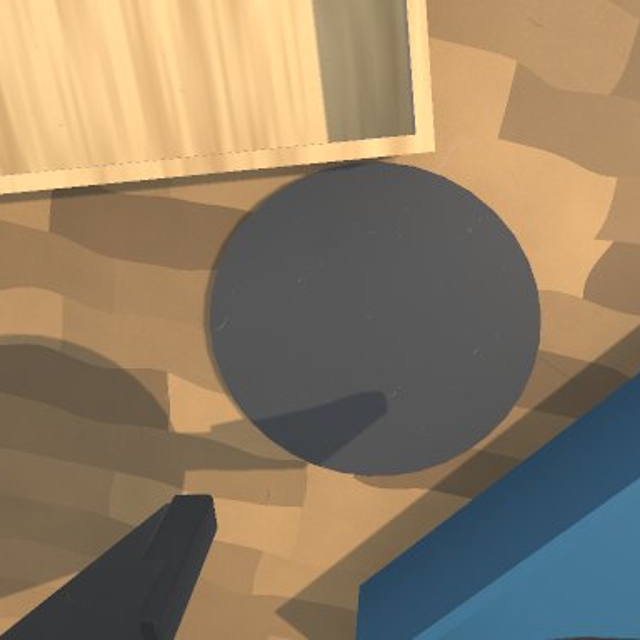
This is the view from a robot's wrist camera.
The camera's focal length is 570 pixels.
For the TCP to reach the coaster seen at <375, 319>, what translation is needed in the TCP frame? No need to be exact. Tell me briefly.

Shift 0.01 m left, 0.01 m up and 0.08 m forward.

In the wrist camera image, what side-to-side and up-down translation aligns the tool tip with the surface at <572, 132>? No need to be exact. Tell me briefly.

Slide 0.04 m right and 0.06 m up.

sideways move needed to align with the tray seen at <604, 474>? No need to be exact. Tell me briefly.

It's 0.05 m right.

to get to the surface at <154, 229>, which way does the gripper go and how far on each axis
No need to be exact. Tell me briefly.

You'd move 0.08 m left, 0.03 m up and 0.09 m forward.

